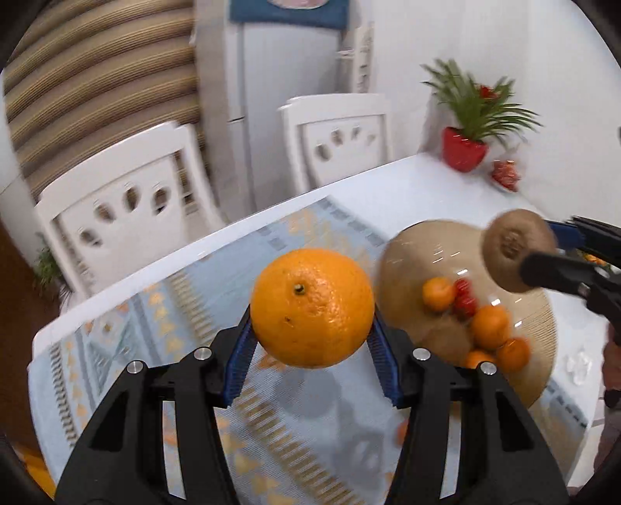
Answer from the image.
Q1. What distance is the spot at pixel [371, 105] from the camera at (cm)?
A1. 56.1

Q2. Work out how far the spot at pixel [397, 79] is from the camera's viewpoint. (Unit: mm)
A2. 579

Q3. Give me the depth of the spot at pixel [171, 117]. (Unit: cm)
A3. 110.3

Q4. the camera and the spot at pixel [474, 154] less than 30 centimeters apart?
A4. No

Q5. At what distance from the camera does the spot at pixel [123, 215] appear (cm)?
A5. 35.3

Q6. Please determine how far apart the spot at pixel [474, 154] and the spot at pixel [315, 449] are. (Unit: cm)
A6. 75.6

